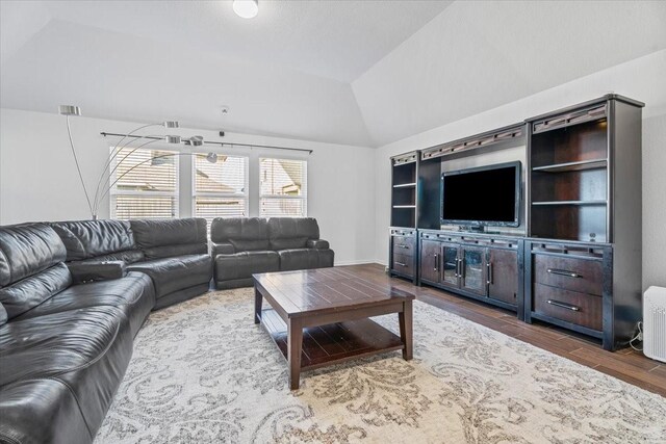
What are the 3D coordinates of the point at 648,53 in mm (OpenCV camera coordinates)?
(2601, -1388, 2541)

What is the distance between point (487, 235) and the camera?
134 inches

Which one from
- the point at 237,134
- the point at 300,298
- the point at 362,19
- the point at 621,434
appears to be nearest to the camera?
the point at 621,434

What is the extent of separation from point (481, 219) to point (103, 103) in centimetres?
524

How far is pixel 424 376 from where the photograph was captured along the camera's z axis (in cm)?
196

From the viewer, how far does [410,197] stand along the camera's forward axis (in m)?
5.30

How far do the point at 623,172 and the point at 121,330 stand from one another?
380 cm

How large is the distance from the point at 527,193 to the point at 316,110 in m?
3.41

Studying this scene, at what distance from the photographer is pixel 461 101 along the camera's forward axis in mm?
4070

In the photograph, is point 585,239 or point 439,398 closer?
point 439,398

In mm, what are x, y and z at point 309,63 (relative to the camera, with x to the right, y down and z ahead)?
(-310, -2092, 4082)

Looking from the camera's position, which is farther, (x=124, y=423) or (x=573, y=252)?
(x=573, y=252)

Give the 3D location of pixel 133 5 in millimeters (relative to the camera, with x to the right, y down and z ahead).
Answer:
(-1920, -2085, 2973)

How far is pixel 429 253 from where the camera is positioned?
13.9 ft

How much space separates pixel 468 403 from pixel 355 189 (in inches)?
193

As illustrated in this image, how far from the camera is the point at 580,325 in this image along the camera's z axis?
2570 mm

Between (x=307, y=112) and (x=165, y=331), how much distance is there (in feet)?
12.6

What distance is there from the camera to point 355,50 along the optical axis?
3787mm

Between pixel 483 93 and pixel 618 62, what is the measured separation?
1267 mm

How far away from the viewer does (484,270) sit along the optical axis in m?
3.47

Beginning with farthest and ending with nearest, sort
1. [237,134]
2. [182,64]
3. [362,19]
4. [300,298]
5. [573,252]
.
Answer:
[237,134] → [182,64] → [362,19] → [573,252] → [300,298]

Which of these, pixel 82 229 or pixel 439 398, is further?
pixel 82 229

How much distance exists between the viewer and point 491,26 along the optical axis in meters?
3.04
